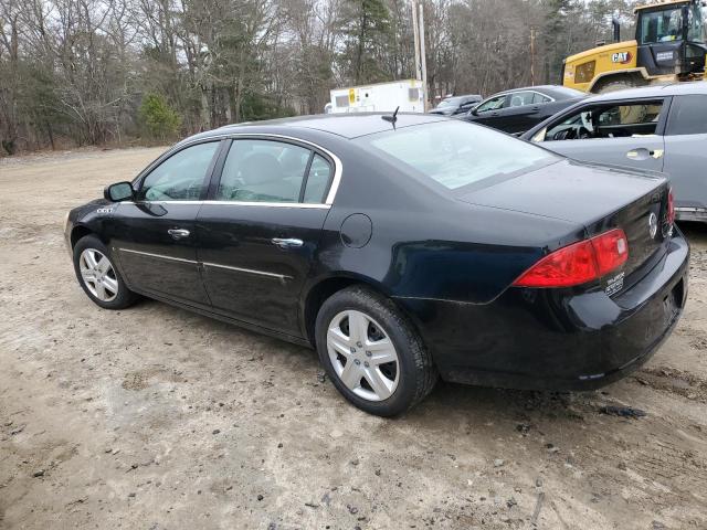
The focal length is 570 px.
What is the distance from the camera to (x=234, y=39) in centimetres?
3975

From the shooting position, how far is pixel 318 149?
3.14 metres

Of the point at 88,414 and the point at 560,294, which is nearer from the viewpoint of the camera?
the point at 560,294

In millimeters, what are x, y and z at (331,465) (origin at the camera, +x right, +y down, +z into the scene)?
(-101, 938, 2652)

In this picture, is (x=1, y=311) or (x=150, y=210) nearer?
(x=150, y=210)

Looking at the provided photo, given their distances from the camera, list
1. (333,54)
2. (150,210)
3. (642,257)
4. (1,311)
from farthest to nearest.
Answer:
(333,54) → (1,311) → (150,210) → (642,257)

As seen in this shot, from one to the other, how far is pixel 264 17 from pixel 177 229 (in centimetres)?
4122

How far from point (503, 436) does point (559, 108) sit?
1093 centimetres

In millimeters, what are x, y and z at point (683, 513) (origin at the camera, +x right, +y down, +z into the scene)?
(1276, 964, 2193)

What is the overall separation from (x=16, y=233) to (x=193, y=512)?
7.86 metres

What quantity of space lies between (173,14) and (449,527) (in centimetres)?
4056

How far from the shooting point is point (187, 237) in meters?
3.73

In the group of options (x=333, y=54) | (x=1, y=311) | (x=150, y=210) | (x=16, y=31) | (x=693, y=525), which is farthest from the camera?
(x=333, y=54)

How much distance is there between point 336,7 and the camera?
51.2m

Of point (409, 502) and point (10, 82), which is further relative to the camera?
point (10, 82)

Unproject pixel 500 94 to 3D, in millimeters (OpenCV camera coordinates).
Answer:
(3626, -4197, 13938)

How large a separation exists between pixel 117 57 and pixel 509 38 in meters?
40.3

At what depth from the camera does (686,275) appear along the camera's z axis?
304cm

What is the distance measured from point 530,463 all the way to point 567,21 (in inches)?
2713

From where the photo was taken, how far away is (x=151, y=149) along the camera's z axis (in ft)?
93.5

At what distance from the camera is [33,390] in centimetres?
361

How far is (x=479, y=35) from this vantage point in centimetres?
5844

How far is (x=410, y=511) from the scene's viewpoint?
232 cm
